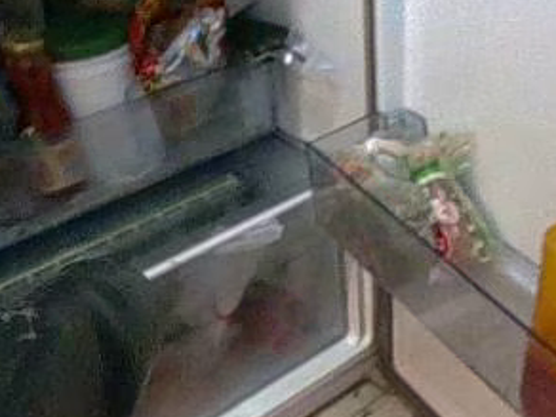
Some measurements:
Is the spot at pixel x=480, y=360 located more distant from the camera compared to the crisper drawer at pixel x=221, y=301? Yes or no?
no
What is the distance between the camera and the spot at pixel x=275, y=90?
86.1 centimetres
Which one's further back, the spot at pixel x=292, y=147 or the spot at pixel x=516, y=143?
the spot at pixel x=292, y=147
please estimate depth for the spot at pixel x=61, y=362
7.4 centimetres
